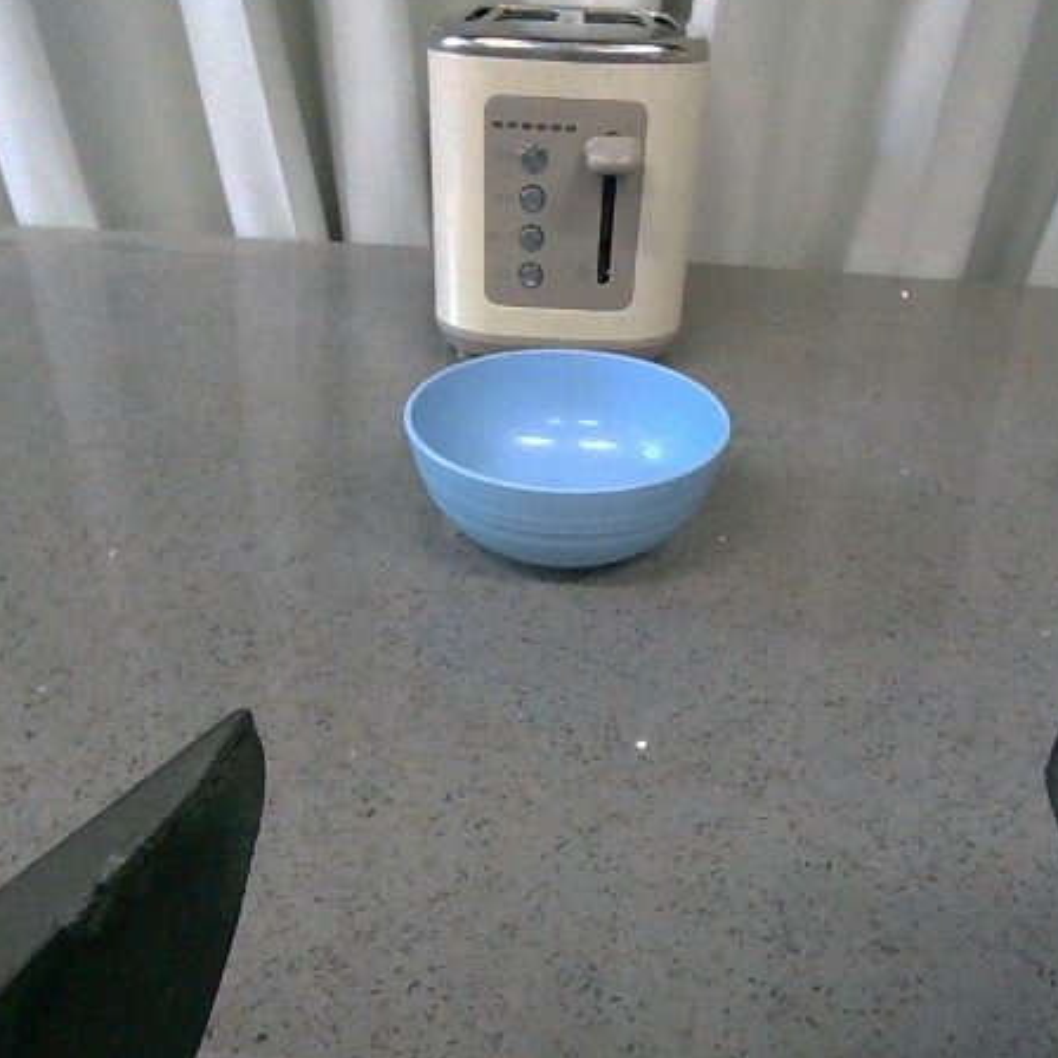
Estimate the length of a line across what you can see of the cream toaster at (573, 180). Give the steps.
Real size ≈ 14.1 cm
Endpoints: (433, 178), (693, 182)
Apparent size = √((693 − 433)² + (182 − 178)²) = 260 px
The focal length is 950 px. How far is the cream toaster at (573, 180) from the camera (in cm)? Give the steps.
Distance from the camera = focal length × real size ÷ apparent size = 950 × 14.1 ÷ 260 = 51.5 cm
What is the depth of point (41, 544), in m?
0.392
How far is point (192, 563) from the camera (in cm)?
38.5
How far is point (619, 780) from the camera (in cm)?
29.3
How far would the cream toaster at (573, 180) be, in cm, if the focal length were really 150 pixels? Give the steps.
Distance from the camera = focal length × real size ÷ apparent size = 150 × 14.1 ÷ 260 = 8.1 cm
